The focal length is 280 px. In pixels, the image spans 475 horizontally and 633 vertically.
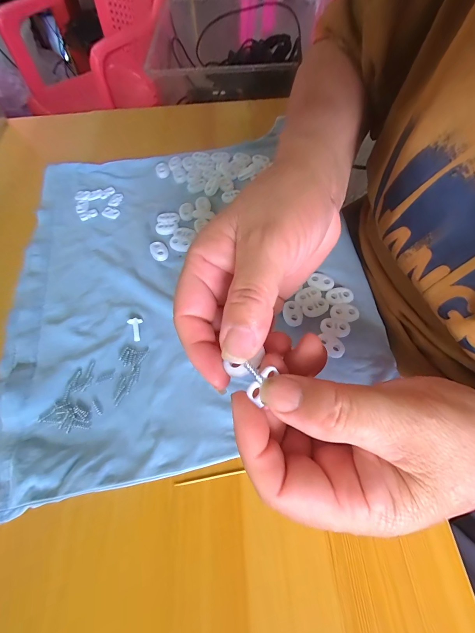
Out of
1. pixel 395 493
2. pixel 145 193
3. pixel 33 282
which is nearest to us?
pixel 395 493

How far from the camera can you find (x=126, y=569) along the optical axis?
0.527ft

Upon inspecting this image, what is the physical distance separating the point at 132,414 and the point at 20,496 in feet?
0.25

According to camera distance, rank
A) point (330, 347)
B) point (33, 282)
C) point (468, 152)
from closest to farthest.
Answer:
point (468, 152), point (330, 347), point (33, 282)

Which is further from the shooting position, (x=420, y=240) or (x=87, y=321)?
(x=87, y=321)

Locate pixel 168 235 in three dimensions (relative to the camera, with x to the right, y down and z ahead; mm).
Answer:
(-68, -80, 274)

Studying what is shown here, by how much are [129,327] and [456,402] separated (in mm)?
211

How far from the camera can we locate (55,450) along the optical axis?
0.592ft

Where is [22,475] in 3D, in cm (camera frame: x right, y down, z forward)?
(-13.2, 9.7, 17.1)

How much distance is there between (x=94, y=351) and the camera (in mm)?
216

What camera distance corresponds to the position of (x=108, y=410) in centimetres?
19.5

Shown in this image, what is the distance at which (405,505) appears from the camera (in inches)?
3.97

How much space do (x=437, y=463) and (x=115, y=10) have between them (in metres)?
1.37

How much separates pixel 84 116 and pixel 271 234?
0.44m

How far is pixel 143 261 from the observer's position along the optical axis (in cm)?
25.6

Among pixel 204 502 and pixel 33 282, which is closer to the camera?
pixel 204 502

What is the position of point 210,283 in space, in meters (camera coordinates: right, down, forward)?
(-0.014, -0.017, 0.146)

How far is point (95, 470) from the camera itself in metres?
0.17

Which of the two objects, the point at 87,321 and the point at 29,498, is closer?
the point at 29,498

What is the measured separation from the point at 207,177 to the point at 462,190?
236mm

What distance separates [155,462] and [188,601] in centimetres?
7.1

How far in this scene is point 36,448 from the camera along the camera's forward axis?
0.18m

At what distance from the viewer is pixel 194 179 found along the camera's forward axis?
306mm
